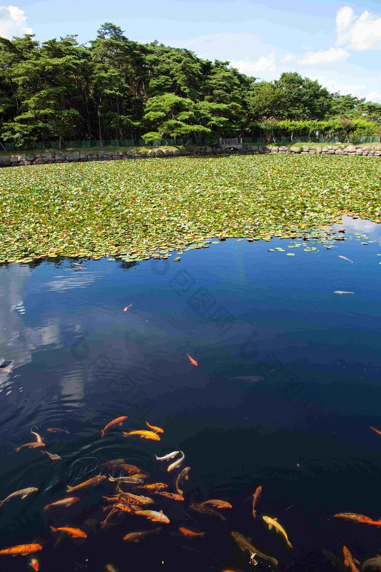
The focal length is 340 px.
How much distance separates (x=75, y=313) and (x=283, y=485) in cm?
330

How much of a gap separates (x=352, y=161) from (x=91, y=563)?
2744 cm

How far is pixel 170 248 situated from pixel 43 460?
4.84 meters

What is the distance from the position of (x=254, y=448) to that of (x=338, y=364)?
143 cm

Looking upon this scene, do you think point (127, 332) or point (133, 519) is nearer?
point (133, 519)

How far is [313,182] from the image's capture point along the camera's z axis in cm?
1356

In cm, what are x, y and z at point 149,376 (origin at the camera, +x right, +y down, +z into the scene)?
(-40, 89, 335)

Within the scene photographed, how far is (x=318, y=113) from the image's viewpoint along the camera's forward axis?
50.5 meters

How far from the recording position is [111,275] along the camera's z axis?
5.76 meters

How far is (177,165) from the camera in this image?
22422mm

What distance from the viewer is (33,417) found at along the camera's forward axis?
291 centimetres

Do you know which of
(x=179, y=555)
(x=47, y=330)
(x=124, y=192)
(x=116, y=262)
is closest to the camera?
(x=179, y=555)

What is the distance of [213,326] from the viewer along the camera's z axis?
4.17 meters

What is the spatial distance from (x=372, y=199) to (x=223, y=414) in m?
9.98

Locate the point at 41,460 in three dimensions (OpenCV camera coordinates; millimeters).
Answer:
(-1096, 1276, 2492)

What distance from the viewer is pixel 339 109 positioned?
6072 centimetres

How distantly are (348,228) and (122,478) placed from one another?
7546 millimetres

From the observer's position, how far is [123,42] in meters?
34.0

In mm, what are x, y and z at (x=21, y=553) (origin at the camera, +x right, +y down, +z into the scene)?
(-967, 1527, 1943)

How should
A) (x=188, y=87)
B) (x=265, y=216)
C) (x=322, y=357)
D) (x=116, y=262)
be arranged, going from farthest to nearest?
(x=188, y=87)
(x=265, y=216)
(x=116, y=262)
(x=322, y=357)

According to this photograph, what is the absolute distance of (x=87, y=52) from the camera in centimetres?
3081

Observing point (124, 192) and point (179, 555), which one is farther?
point (124, 192)

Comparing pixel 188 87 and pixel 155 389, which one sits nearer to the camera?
pixel 155 389
